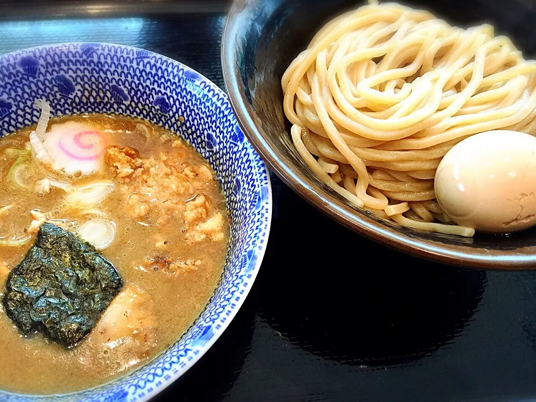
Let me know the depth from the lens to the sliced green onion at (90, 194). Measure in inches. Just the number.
10.4
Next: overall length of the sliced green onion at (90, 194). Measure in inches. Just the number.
0.9
